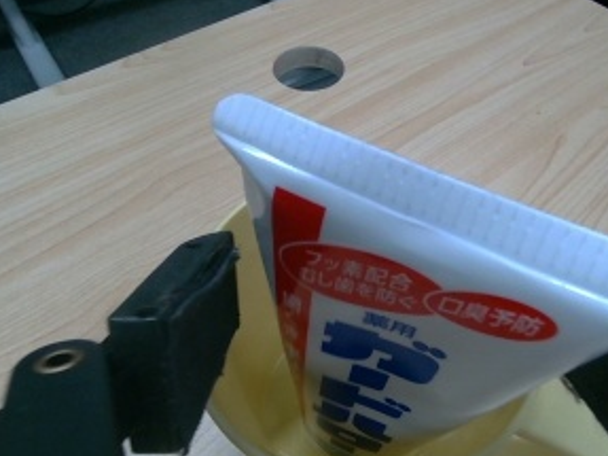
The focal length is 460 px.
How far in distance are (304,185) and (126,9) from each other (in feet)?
5.40

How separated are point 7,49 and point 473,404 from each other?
5.312 feet

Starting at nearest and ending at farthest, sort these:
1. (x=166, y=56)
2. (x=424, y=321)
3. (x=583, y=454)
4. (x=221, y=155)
(x=424, y=321) < (x=583, y=454) < (x=221, y=155) < (x=166, y=56)

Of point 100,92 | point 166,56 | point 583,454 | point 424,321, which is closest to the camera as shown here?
point 424,321

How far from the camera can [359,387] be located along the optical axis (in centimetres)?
7.2

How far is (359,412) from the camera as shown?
0.260ft

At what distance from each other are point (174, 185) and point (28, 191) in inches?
3.08

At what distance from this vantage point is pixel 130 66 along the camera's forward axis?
322mm

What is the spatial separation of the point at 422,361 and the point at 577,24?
0.40 meters

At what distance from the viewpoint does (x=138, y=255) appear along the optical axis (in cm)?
23.7

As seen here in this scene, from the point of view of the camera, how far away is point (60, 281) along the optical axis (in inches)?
9.05

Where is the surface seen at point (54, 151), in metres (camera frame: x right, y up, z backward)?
(-0.144, 0.044, -0.278)

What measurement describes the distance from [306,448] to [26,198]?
20.1 centimetres

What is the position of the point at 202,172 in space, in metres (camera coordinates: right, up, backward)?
(-0.057, 0.031, -0.268)

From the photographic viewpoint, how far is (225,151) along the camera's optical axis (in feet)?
0.91

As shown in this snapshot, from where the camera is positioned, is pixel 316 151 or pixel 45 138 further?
pixel 45 138

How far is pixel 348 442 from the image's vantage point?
9.5 cm

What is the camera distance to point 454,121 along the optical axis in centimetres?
28.8

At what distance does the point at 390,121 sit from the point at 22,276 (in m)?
0.22

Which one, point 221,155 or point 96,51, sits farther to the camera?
point 96,51

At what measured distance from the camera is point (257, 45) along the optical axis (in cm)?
33.5

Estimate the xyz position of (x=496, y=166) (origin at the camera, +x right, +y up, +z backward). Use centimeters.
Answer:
(11.6, 3.7, -26.7)

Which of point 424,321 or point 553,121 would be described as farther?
point 553,121
